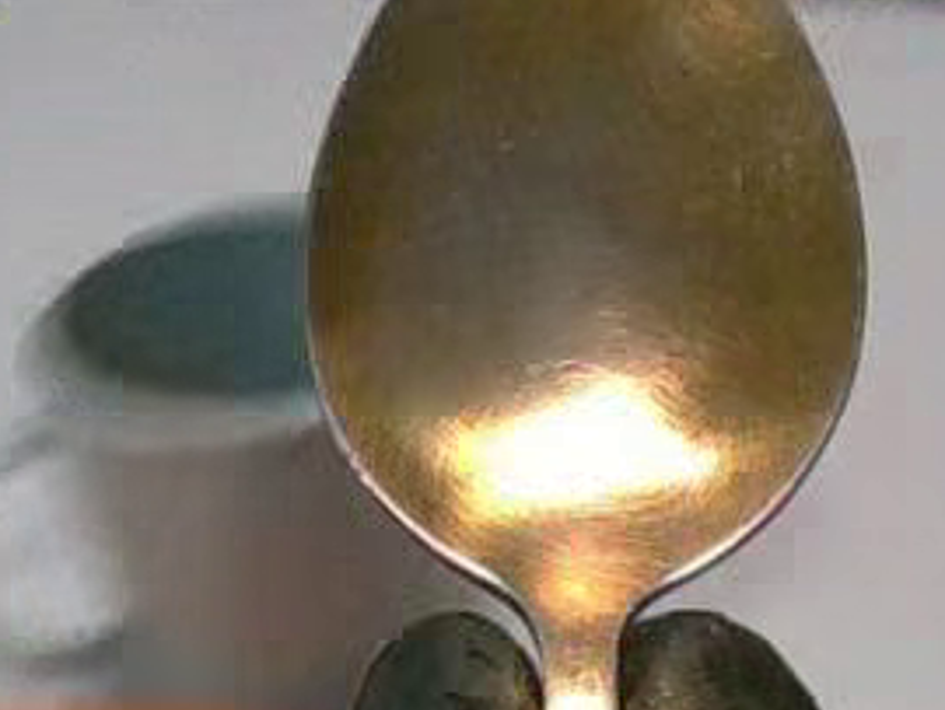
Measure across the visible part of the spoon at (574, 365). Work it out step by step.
Real size ≈ 4.5 cm
Edge pixels: (310, 236), (804, 477)
Size in pixels = √((804 − 310)² + (477 − 236)²) = 550 px
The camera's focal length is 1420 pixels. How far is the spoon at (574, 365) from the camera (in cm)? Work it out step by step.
Distance from the camera = focal length × real size ÷ size in pixels = 1420 × 4.5 ÷ 550 = 11.6 cm
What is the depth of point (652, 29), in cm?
11.7
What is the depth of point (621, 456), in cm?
11.2
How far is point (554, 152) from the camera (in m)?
0.117
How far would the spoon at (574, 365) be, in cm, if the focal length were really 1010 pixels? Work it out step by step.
Distance from the camera = focal length × real size ÷ size in pixels = 1010 × 4.5 ÷ 550 = 8.3 cm
